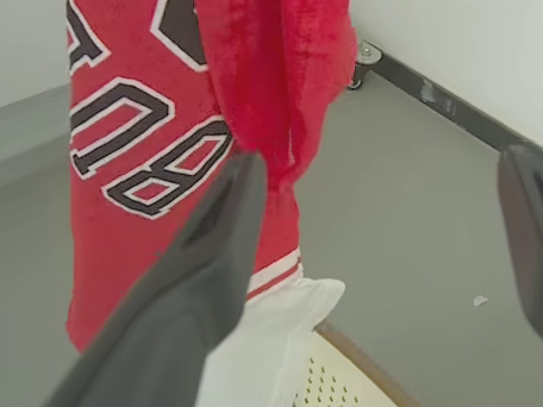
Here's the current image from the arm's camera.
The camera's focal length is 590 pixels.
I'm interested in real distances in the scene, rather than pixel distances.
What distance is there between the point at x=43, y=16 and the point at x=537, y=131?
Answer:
about 23.4 inches
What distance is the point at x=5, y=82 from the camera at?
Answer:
about 28.3 inches
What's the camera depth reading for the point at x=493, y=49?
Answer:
about 27.3 inches
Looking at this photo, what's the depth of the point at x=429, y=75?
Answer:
about 30.8 inches
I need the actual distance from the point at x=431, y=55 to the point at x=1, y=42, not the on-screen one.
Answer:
about 20.3 inches
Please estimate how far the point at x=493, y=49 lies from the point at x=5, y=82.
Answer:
about 22.6 inches
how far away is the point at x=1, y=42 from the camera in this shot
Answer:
about 27.7 inches
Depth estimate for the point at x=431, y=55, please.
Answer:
about 30.2 inches
